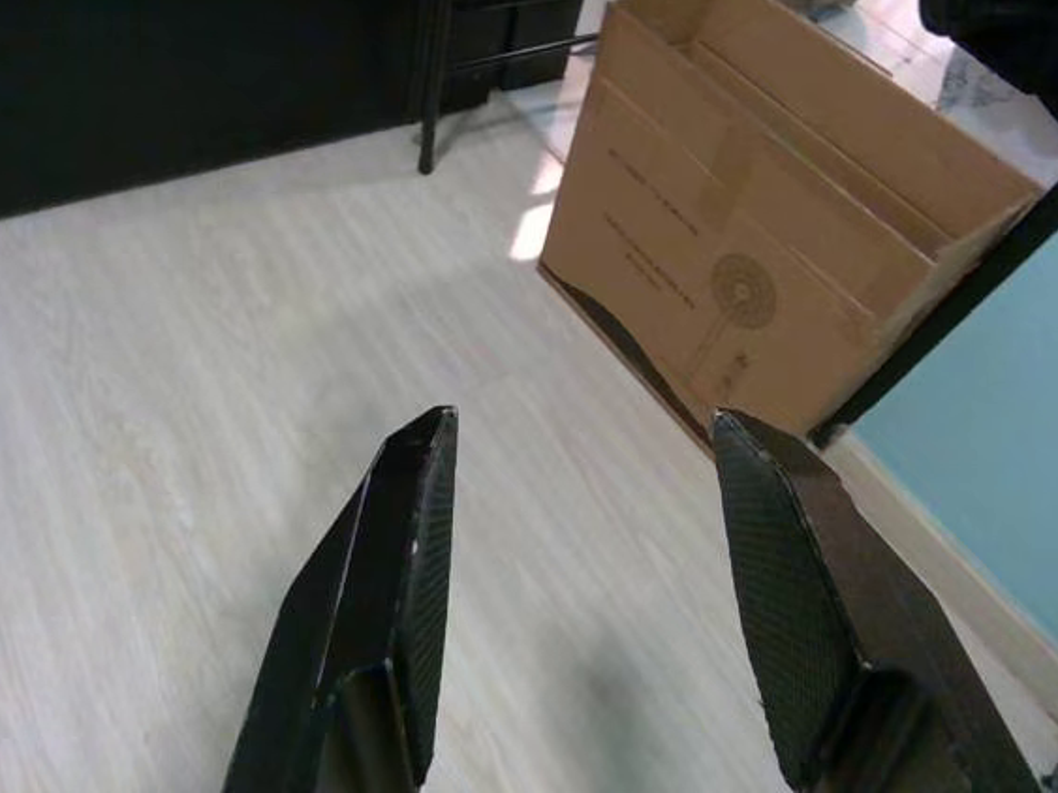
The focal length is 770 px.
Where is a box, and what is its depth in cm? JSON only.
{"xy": [775, 248], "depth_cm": 73.5}
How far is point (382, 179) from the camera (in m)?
1.13
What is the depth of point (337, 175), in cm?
112.1
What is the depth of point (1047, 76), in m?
0.83
